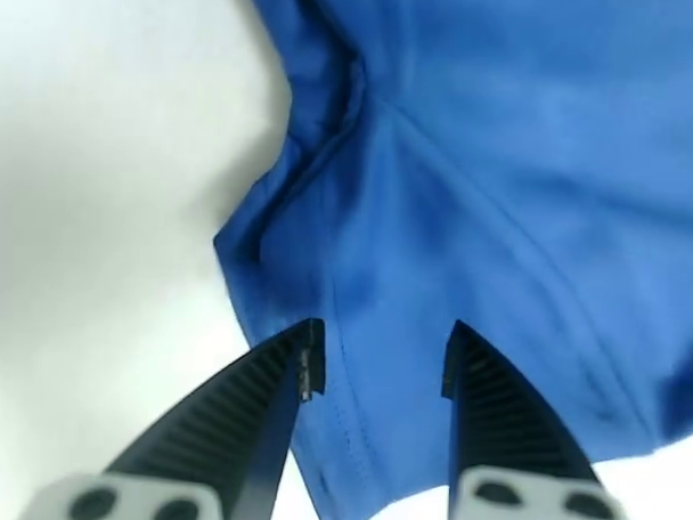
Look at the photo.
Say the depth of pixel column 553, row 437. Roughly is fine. 9 centimetres
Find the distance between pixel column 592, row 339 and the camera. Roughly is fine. 16 centimetres
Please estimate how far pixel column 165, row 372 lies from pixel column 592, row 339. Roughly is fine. 13 centimetres
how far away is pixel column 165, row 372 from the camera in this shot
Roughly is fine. 16 centimetres
